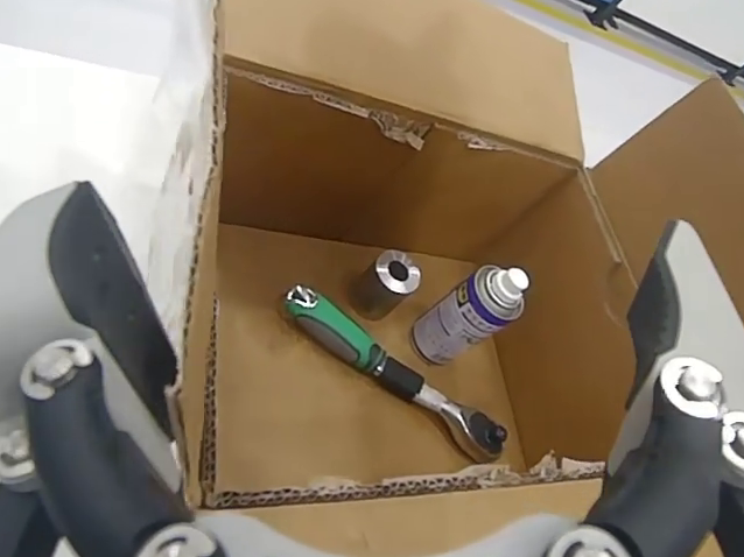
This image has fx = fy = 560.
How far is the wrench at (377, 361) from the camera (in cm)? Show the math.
Real size ~ 20.5 cm
Edges: (286, 295), (502, 452)
Size in the image = sqrt((502 - 286)**2 + (452 - 295)**2) = 267 px
Distance from the camera = focal length * real size / size in the image = 560 * 20.5 / 267 = 43.0 cm
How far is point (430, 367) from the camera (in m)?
0.462
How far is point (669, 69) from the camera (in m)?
3.404
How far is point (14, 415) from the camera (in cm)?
8.0
